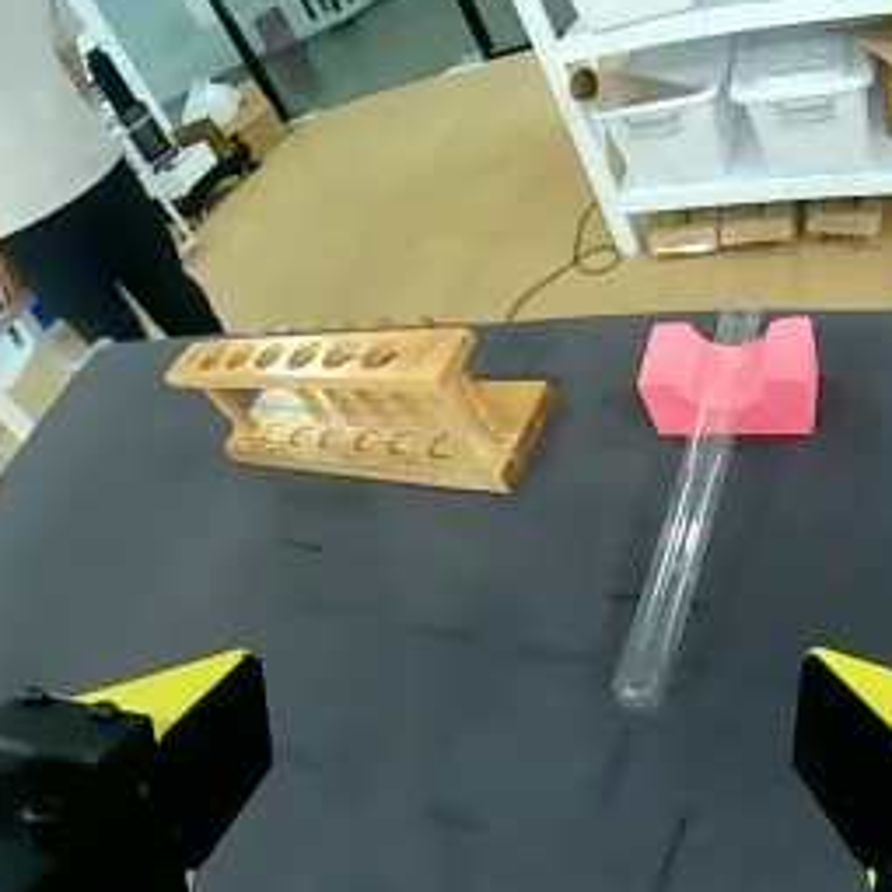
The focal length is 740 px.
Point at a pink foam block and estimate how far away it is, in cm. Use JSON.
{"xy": [767, 376], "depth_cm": 32.3}
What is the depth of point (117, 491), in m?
0.537
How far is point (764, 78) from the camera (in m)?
1.411
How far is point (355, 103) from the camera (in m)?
3.899
